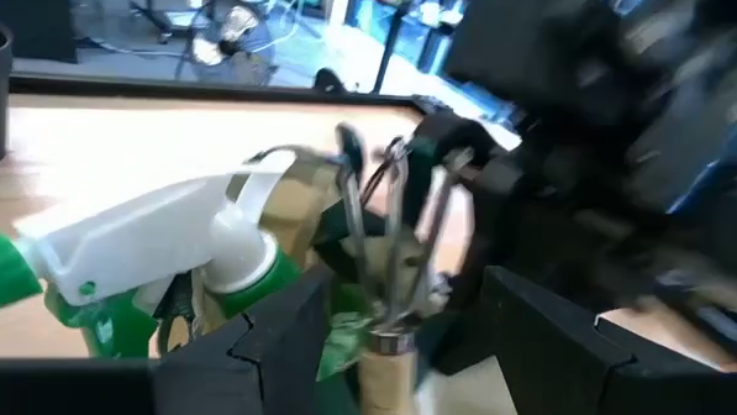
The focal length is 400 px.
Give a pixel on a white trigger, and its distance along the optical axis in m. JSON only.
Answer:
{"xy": [154, 238], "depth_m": 0.116}

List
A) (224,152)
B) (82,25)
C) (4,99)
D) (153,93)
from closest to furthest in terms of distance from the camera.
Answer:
(4,99) < (224,152) < (153,93) < (82,25)

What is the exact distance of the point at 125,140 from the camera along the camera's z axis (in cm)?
41.4

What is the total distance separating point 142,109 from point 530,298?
511mm

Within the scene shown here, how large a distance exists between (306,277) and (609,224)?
0.106 m

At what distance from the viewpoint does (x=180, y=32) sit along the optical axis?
10.398 ft

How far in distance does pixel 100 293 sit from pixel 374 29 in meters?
4.203

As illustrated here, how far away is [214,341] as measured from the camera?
0.063 meters

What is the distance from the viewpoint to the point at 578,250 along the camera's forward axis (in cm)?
13.8

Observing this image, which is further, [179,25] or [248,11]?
[179,25]

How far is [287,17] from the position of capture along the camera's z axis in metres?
3.797

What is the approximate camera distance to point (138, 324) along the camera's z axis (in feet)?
0.405

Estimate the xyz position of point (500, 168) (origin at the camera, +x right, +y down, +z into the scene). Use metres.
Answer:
(0.055, -0.016, 0.166)

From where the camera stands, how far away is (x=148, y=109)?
0.476 m

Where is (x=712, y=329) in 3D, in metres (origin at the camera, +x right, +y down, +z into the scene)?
(0.361, 0.127, 0.413)

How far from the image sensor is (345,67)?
358.2 cm

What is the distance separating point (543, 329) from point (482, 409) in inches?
9.29

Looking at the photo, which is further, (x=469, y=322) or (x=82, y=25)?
(x=82, y=25)
